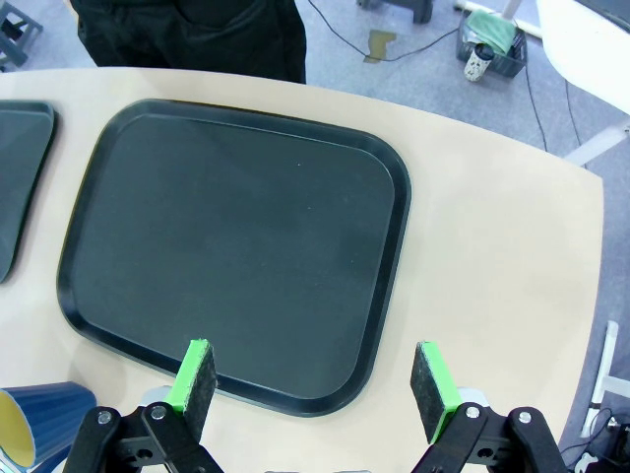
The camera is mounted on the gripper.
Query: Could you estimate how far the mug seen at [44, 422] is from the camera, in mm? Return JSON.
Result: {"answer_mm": 221}
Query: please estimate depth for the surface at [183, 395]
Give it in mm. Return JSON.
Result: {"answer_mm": 99}
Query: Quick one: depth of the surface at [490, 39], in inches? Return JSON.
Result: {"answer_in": 46.9}
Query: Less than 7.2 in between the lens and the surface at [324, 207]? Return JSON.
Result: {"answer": false}
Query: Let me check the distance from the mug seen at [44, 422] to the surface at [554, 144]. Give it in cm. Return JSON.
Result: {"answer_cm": 170.2}
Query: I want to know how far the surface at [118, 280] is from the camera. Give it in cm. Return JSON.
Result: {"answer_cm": 33.0}
